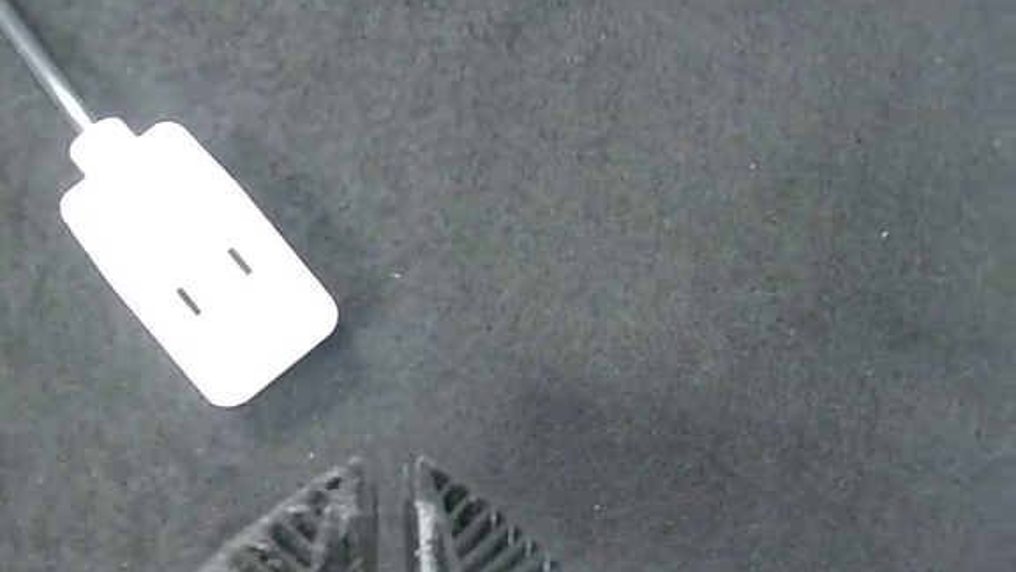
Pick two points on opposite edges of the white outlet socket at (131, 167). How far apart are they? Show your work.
Actual span ≈ 2.8 cm
Endpoints: (65, 222), (181, 126)
Span in the image = √((181 - 65)² + (222 - 126)²) = 151 px
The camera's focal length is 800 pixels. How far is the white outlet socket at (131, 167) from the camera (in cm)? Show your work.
Distance = focal length × actual span / span in the image = 800 × 2.8 / 151 = 14.8 cm
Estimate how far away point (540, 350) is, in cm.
17.9
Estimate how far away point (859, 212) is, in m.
0.189
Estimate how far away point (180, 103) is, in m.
0.168
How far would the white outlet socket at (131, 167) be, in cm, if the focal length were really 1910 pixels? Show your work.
Distance = focal length × actual span / span in the image = 1910 × 2.8 / 151 = 35.4 cm
